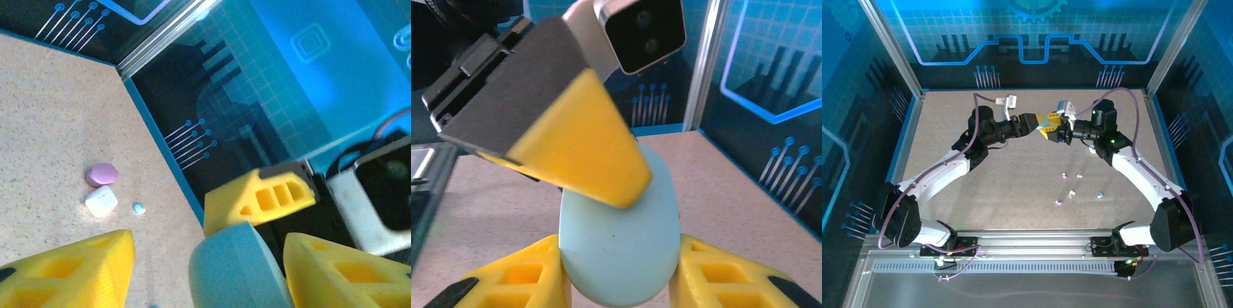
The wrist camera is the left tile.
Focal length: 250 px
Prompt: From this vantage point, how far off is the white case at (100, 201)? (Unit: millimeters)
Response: From the viewpoint of this photo, the white case at (100, 201) is 425 millimeters away.

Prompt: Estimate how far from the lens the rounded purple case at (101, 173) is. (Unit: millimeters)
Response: From where the picture was taken, the rounded purple case at (101, 173) is about 454 millimeters away.

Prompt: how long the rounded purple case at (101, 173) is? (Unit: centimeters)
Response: Judging from the image, the rounded purple case at (101, 173) is about 6.0 centimeters long.

